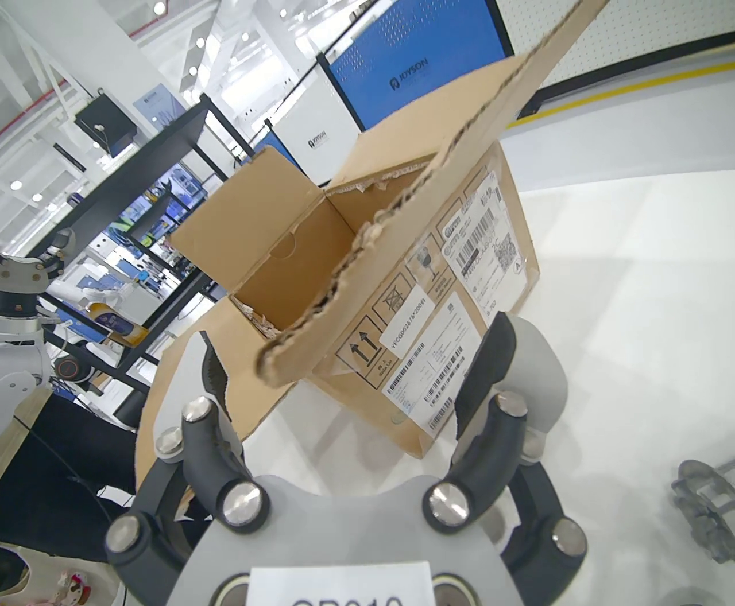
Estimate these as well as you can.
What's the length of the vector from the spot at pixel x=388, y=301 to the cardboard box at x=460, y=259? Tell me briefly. About 7.7 centimeters apart.
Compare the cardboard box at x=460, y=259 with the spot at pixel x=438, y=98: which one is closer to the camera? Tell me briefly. Going with the cardboard box at x=460, y=259.
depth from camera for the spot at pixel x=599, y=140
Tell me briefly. 125.3 centimeters from the camera.
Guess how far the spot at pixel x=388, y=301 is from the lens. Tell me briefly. Close to 18.5 centimeters.
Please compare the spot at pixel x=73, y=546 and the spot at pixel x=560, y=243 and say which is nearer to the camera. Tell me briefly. the spot at pixel x=560, y=243
